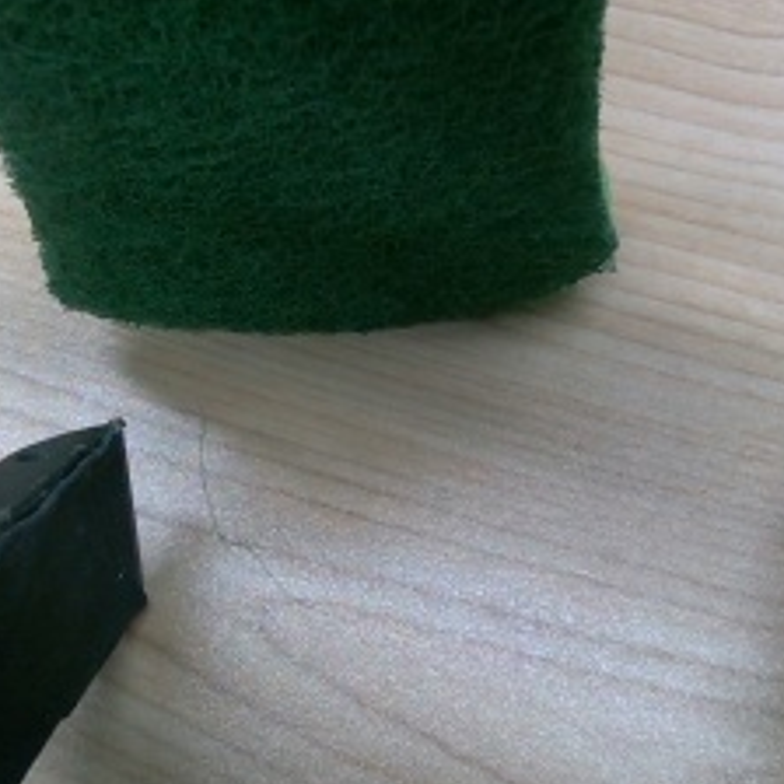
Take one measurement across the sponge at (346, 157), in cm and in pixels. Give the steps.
Actual span ≈ 6.3 cm
Edges: (5, 157), (596, 157)
Apparent span = 596 - 5 = 591 px
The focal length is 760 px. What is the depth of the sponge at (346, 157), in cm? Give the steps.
Depth = focal length · actual span / apparent span = 760 · 6.3 / 591 = 8.1 cm
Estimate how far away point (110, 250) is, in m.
0.09
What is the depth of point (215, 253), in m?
0.09
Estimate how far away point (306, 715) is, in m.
0.09
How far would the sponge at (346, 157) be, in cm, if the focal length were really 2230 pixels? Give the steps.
Depth = focal length · actual span / apparent span = 2230 · 6.3 / 591 = 23.8 cm
